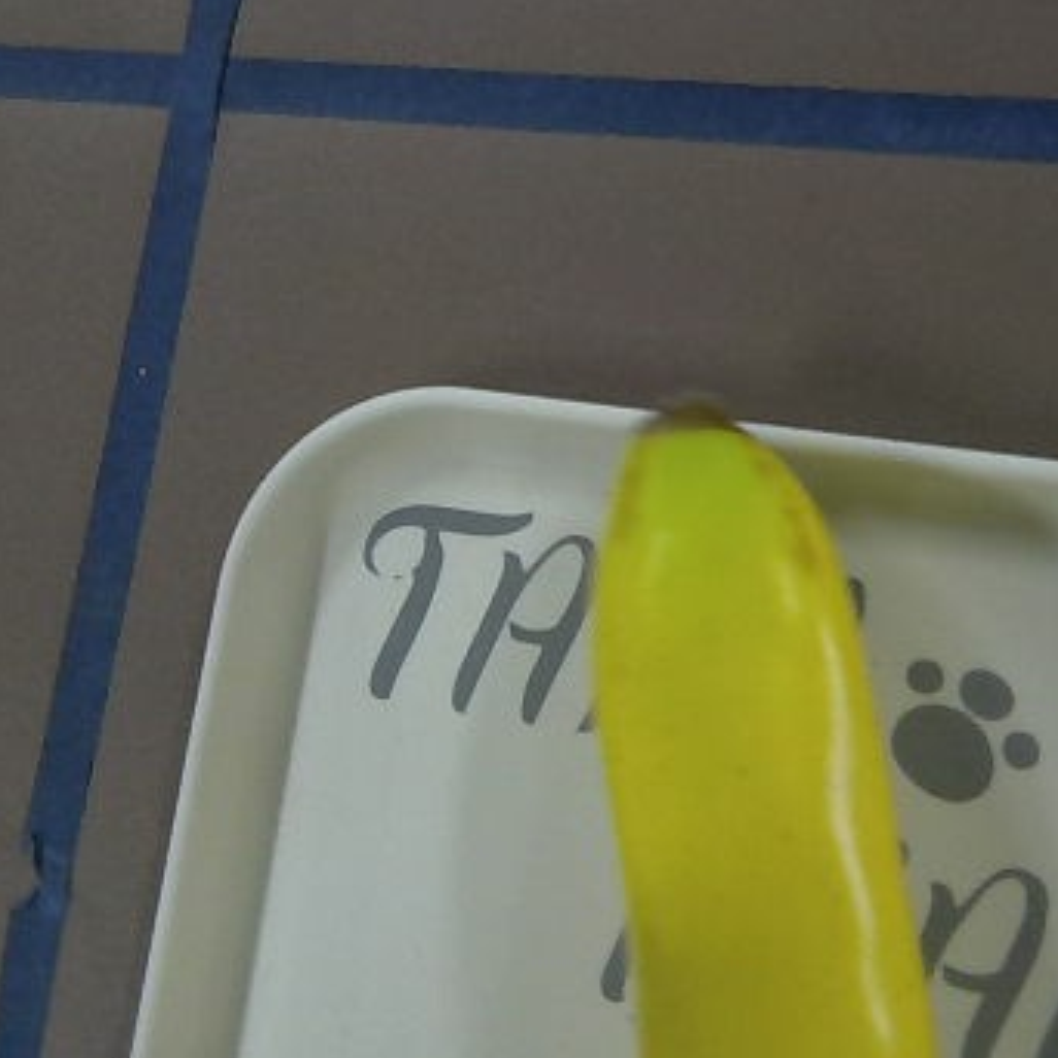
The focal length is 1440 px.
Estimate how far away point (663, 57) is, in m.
0.233
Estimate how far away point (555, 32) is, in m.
0.239
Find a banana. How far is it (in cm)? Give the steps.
Position in the image: (737, 734)
Endpoints: (607, 782), (881, 750)
Span in pixels = √((881 − 607)² + (782 − 750)²) = 276 px
Actual span ≈ 3.2 cm
Distance = focal length × actual span ÷ span in pixels = 1440 × 3.2 ÷ 276 = 16.7 cm
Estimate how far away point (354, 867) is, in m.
0.220
